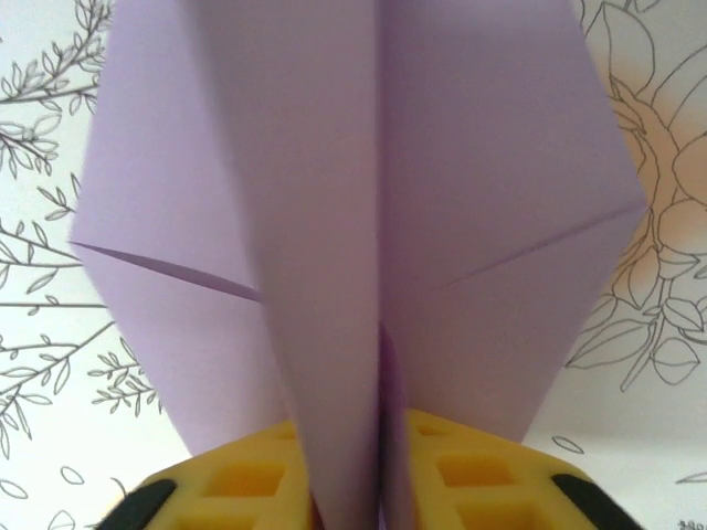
The spot at pixel (482, 393) is how far from the camera? Use a full sentence.
Answer: The scene depth at the spot at pixel (482, 393) is 8.7 centimetres.
How far away does the spot at pixel (548, 211) sit from the point where this was shot? Use a full sentence.
Answer: The spot at pixel (548, 211) is at a depth of 8.1 centimetres.
Give me the depth of the spot at pixel (513, 89). Use a full sentence.
Answer: The spot at pixel (513, 89) appears at a camera distance of 7.9 centimetres.
What's the camera's distance to the spot at pixel (202, 256)? Use a full sentence.
Answer: The spot at pixel (202, 256) appears at a camera distance of 8.5 centimetres.
How far away from the viewer does the spot at pixel (98, 189) sit? Use a full sentence.
Answer: In camera coordinates, the spot at pixel (98, 189) has a depth of 8.8 centimetres.
How far is the spot at pixel (525, 352) from me, looking through this camera? Use a full sentence.
Answer: The range from the camera to the spot at pixel (525, 352) is 8.6 centimetres.
What's the z-distance of the spot at pixel (49, 285) from the camera? Use a full sentence.
Answer: The distance between the lens and the spot at pixel (49, 285) is 9.6 centimetres.
